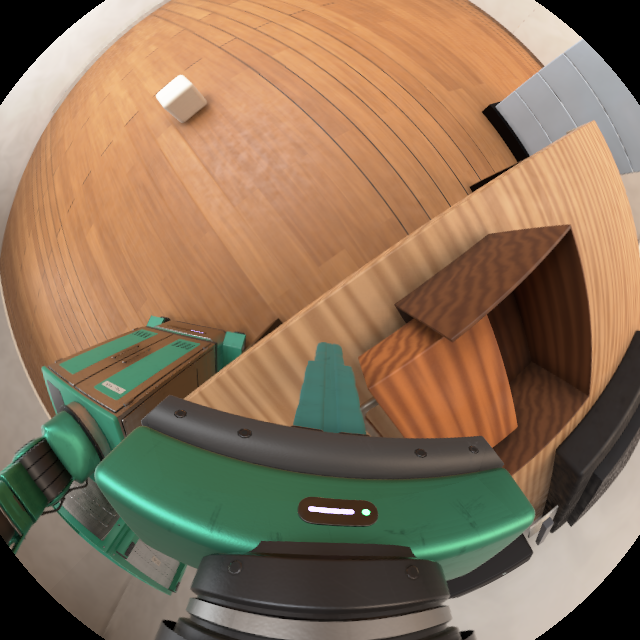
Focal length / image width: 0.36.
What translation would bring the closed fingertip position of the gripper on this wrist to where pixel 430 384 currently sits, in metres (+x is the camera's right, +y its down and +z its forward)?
(0.086, 0.022, -0.031)

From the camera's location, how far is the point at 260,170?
888 millimetres

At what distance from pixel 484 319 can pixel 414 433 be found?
0.120 metres

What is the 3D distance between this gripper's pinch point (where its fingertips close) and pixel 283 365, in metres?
0.084

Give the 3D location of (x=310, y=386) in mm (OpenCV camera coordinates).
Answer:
(-5, 36, 123)

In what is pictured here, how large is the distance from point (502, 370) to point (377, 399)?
0.129 m

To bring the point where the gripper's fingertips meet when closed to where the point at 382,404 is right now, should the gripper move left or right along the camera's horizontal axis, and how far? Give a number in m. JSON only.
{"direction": "right", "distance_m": 0.045}

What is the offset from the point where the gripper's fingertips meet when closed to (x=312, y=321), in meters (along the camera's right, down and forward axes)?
(-0.015, -0.030, 0.051)

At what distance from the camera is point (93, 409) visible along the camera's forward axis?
301mm

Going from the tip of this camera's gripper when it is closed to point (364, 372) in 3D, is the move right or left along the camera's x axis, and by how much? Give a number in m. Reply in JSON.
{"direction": "right", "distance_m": 0.033}

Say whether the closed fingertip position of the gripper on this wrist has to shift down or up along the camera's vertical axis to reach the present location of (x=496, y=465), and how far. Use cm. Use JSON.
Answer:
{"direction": "down", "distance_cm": 2.0}

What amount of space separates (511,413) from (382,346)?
176 millimetres

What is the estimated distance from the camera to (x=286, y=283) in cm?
100.4

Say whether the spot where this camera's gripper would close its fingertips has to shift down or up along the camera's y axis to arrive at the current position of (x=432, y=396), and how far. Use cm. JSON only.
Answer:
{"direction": "down", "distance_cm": 3.4}

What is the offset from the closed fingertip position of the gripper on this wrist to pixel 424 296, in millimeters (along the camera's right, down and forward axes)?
(93, -54, 1)

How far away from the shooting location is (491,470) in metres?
0.052

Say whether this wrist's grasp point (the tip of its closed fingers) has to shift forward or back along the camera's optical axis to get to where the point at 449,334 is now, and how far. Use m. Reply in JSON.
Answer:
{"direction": "back", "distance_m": 0.078}

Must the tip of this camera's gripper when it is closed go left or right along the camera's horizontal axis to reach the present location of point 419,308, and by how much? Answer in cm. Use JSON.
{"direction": "right", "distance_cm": 8.1}

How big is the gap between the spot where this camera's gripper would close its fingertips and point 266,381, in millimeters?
110

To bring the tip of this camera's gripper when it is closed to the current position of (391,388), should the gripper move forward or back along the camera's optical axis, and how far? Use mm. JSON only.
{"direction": "back", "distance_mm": 30}
